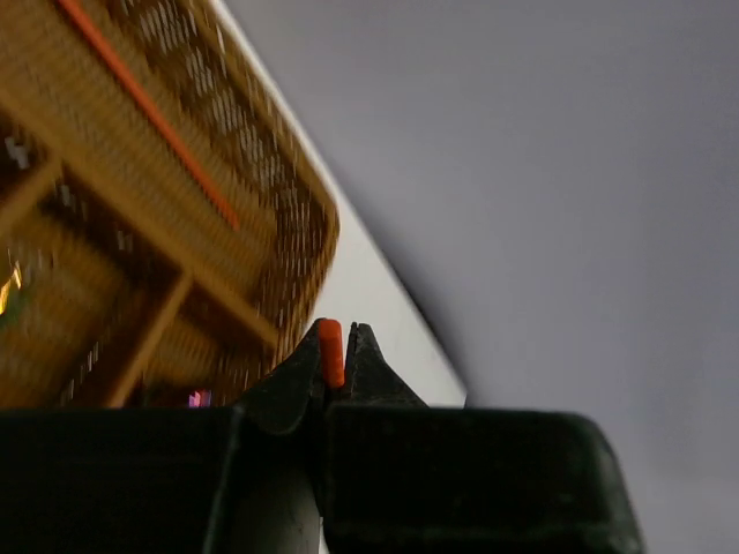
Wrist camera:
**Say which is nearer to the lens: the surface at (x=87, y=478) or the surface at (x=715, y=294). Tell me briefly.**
The closer one is the surface at (x=87, y=478).

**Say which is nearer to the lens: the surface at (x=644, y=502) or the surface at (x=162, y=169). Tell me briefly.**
The closer one is the surface at (x=162, y=169).

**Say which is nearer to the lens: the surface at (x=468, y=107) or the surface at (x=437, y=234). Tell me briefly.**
The closer one is the surface at (x=468, y=107).

